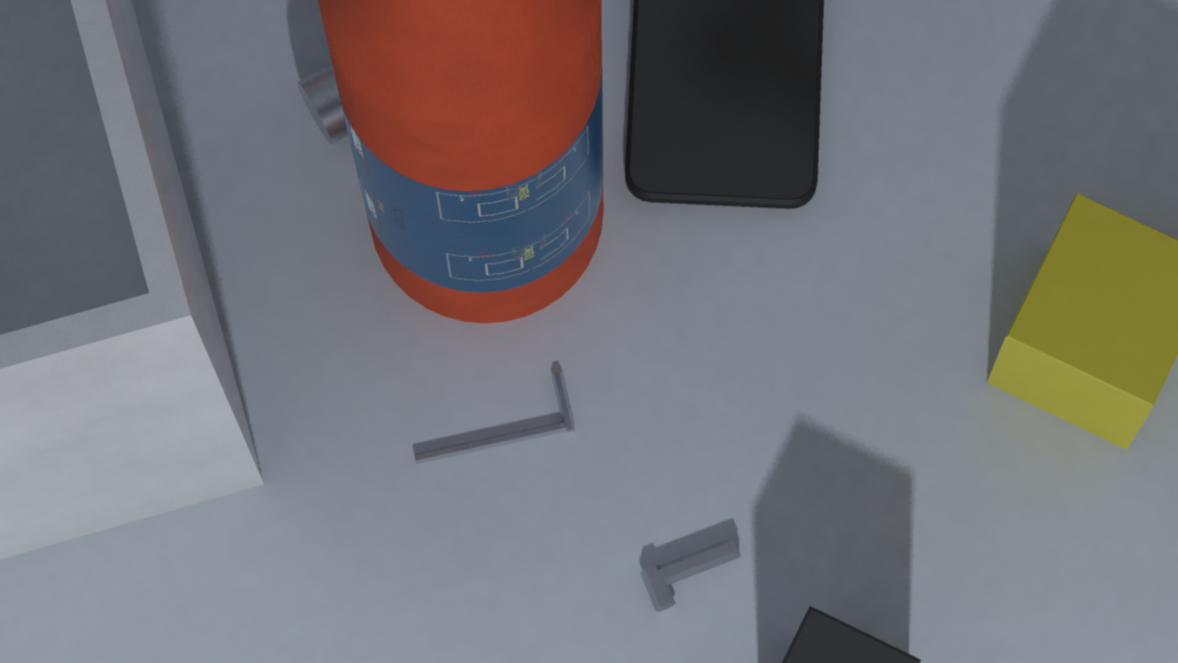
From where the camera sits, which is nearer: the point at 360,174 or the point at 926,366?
the point at 360,174

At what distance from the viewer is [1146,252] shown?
1183 millimetres

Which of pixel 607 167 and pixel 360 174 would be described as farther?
pixel 607 167

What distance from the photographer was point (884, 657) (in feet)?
3.78

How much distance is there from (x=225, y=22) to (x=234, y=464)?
0.19m

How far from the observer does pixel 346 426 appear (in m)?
1.23

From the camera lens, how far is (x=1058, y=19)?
4.182ft

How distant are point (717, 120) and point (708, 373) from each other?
0.10 m

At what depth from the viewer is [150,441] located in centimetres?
113.1

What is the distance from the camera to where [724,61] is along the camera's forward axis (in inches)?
49.69

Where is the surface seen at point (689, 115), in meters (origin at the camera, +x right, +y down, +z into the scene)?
(0.038, -0.081, 1.256)

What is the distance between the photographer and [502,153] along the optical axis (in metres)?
1.06

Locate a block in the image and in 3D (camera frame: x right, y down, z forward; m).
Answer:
(1096, 324), at (0.178, -0.003, 1.176)

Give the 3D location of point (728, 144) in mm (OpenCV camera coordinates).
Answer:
(52, -70, 1253)

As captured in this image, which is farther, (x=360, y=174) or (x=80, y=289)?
(x=80, y=289)

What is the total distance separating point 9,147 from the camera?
4.135 ft

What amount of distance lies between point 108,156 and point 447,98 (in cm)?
27.9

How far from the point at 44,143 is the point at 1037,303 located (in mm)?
378
